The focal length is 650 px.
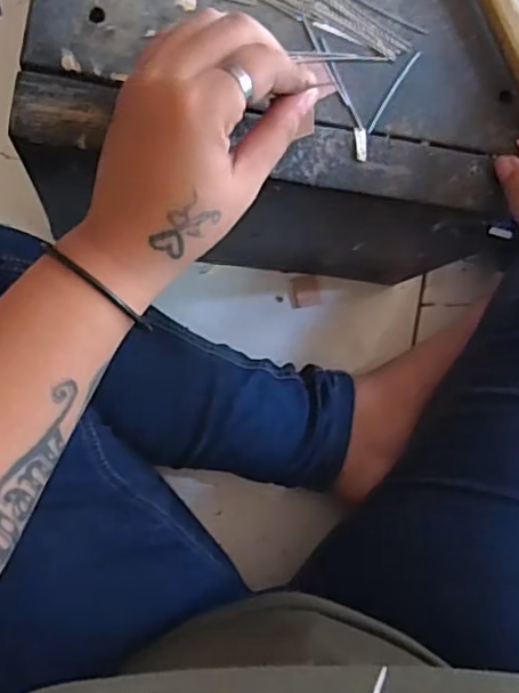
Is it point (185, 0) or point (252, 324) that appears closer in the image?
point (185, 0)

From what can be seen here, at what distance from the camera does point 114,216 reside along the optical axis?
27.6 cm

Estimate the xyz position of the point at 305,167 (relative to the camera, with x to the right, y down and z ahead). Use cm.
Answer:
(2.3, -9.0, 33.0)

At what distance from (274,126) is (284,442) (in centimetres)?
23.8

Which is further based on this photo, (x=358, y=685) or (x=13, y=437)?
(x=13, y=437)

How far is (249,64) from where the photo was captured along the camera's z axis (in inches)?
10.12

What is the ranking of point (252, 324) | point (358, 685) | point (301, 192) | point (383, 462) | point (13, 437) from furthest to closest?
point (252, 324), point (383, 462), point (301, 192), point (13, 437), point (358, 685)

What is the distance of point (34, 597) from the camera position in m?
0.323

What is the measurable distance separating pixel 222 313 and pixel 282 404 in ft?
0.335

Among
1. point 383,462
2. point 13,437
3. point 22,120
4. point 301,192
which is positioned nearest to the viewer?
point 13,437

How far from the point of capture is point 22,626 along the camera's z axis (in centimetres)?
31.4

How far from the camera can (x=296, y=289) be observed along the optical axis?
53.5cm

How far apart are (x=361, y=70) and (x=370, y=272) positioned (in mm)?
182

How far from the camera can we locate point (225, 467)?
45.8 centimetres

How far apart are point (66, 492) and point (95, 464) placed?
0.025 metres

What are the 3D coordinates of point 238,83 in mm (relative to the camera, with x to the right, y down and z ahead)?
(-8, -102, 254)

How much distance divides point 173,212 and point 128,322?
0.178 feet

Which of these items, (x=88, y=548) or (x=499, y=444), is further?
(x=499, y=444)

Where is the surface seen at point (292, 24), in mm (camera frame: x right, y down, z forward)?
(17, -164, 333)

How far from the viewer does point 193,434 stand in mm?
436

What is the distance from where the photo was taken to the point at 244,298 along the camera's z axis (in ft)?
1.735

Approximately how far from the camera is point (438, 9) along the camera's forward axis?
1.153 ft

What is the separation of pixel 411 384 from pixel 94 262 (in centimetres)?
29.5
